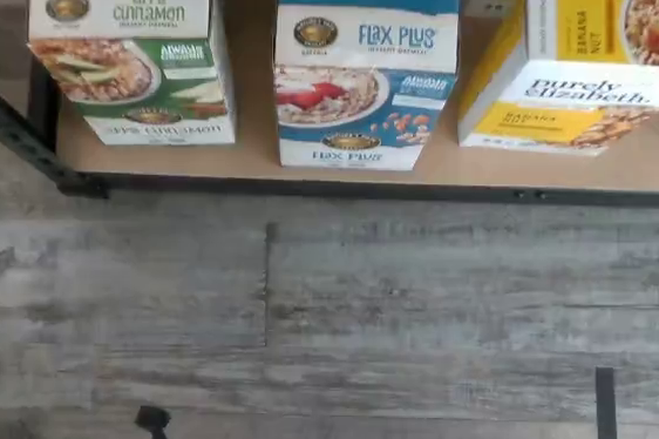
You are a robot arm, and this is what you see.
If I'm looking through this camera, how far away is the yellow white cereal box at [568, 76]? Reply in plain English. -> The distance from the camera to the yellow white cereal box at [568, 76] is 49.8 cm.
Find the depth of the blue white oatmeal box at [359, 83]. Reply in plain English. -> Relative to the camera, the blue white oatmeal box at [359, 83] sits at a depth of 49.7 cm.
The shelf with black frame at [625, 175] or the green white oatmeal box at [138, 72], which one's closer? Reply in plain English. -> The nearer to the camera, of the green white oatmeal box at [138, 72] and the shelf with black frame at [625, 175], is the green white oatmeal box.
